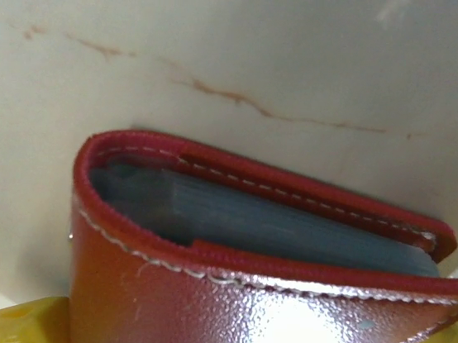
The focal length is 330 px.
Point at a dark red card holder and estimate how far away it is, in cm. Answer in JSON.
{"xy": [242, 323], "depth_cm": 5.9}
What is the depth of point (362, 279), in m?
0.054
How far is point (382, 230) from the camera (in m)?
0.063
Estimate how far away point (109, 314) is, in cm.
6.2
